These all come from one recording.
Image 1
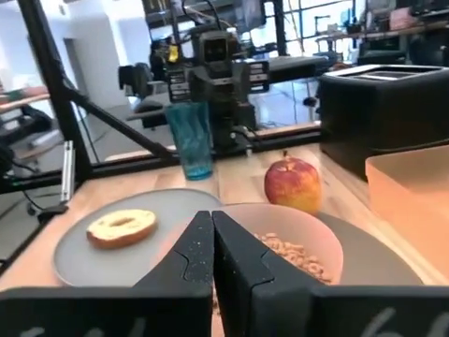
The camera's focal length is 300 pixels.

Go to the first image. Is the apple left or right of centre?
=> right
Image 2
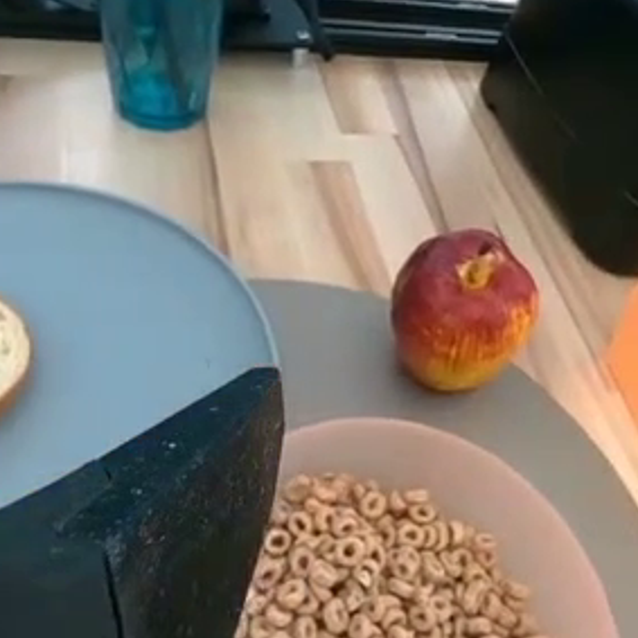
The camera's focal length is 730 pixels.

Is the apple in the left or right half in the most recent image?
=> right
